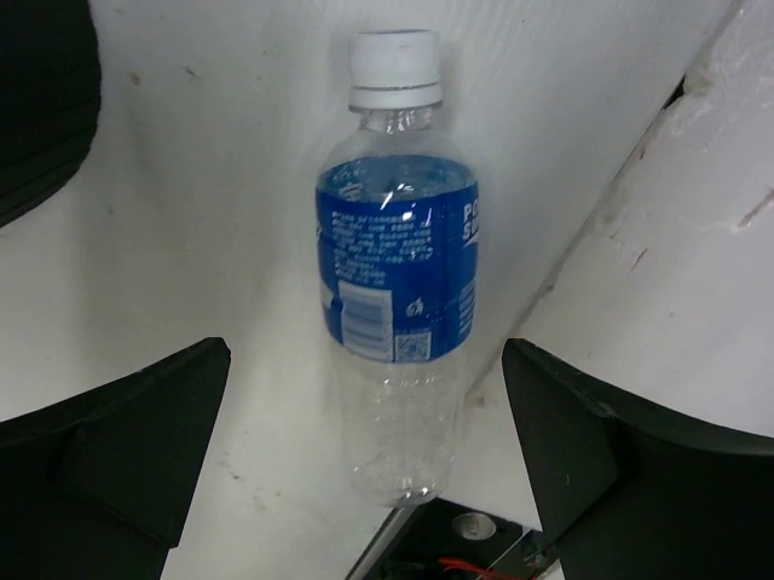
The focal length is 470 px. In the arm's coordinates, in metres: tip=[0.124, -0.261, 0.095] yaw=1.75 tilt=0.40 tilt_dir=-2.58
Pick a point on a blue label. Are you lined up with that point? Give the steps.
Blue label: pixel (396, 256)
Going straight down, the gripper lands at: (386, 303)
Offset right in the picture ~ 0.003 m
Offset up in the picture ~ 0.019 m
Picture right, in the arm's axes = (cos(yaw), sin(yaw)) = (cos(1.75), sin(1.75)) = (-0.178, 0.984)
Picture up, in the arm's axes = (-sin(yaw), cos(yaw)) = (-0.984, -0.178)
Move = offset right * picture right + offset up * picture up = 0.003 * (-0.178, 0.984) + 0.019 * (-0.984, -0.178) = (-0.019, 0.000) m
New position = tip + move = (0.124, -0.261) + (-0.019, 0.000) = (0.105, -0.261) m
Distance to move = sqrt((-0.019)**2 + 0.000**2) = 0.019 m
Lined up (within 0.02 m)? 0.019 < 0.02, so yes
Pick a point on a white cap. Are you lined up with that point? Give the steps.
White cap: pixel (393, 63)
Going straight down, the gripper lands at: (386, 303)
Offset right in the picture ~ -0.001 m
Offset up in the picture ~ 0.077 m
Picture right, in the arm's axes = (cos(yaw), sin(yaw)) = (cos(1.75), sin(1.75)) = (-0.178, 0.984)
Picture up, in the arm's axes = (-sin(yaw), cos(yaw)) = (-0.984, -0.178)
Move = offset right * picture right + offset up * picture up = -0.001 * (-0.178, 0.984) + 0.077 * (-0.984, -0.178) = (-0.076, -0.015) m
New position = tip + move = (0.124, -0.261) + (-0.076, -0.015) = (0.048, -0.276) m
Distance to move = sqrt((-0.076)**2 + (-0.015)**2) = 0.077 m
Lined up (within 0.02 m)? 0.077 >= 0.02, so no
